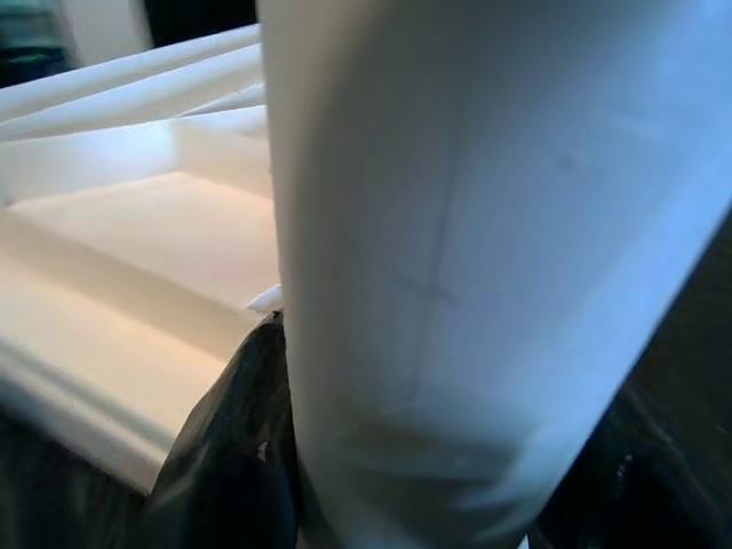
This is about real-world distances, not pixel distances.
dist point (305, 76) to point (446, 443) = 4.5cm
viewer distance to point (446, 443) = 5.4cm
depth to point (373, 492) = 5.8cm
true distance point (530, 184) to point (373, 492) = 4.2cm
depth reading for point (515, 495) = 5.8cm
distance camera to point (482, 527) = 6.0cm
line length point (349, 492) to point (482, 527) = 1.8cm
